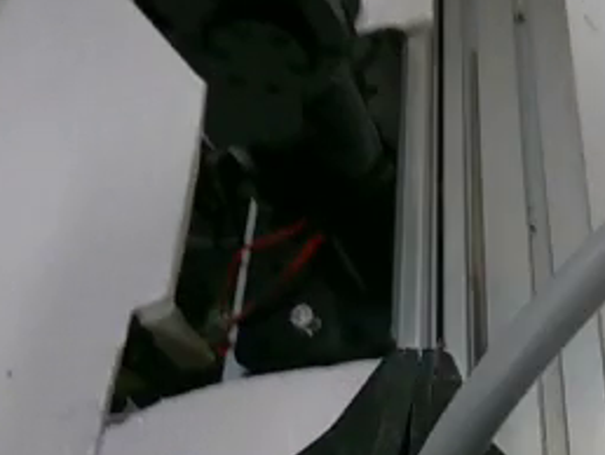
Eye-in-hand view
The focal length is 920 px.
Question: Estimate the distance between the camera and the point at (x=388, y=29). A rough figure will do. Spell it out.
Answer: Forty-nine centimetres

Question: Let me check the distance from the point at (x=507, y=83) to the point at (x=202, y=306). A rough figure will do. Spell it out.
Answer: Eighteen centimetres

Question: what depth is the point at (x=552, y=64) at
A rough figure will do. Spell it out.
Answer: Forty-four centimetres

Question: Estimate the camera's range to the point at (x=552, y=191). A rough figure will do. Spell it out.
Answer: Thirty-nine centimetres

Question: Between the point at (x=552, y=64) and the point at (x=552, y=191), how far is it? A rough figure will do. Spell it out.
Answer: Eight centimetres

